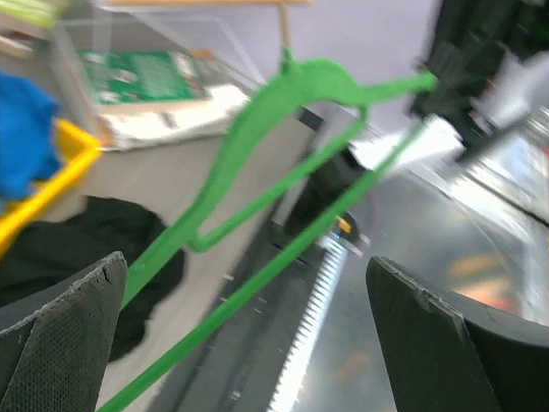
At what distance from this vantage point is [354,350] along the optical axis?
1.924ft

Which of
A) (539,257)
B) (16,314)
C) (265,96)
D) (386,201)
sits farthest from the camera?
(539,257)

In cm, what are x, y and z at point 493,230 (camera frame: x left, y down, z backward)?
(-46.6, 5.3, -86.2)

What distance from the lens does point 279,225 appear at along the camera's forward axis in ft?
2.169

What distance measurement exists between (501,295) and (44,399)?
842 millimetres

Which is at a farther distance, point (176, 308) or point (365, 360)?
point (365, 360)

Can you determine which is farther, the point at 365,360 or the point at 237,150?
the point at 365,360

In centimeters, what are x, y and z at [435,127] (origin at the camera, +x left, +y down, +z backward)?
(-25.0, -12.1, -63.2)

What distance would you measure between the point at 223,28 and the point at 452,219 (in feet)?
1.996

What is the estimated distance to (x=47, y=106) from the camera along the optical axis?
501 millimetres

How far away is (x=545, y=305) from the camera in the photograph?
793 millimetres

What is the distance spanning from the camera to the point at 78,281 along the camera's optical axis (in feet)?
0.360

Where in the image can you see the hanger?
[310, 80]

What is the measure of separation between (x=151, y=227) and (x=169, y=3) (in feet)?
0.889

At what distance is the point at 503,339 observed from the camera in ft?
0.237

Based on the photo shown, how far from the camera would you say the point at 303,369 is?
1.774 ft

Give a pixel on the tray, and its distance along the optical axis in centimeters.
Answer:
(87, 150), 53.6 centimeters

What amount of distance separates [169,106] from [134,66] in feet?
0.306

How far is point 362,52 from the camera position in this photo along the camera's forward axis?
30.99 inches
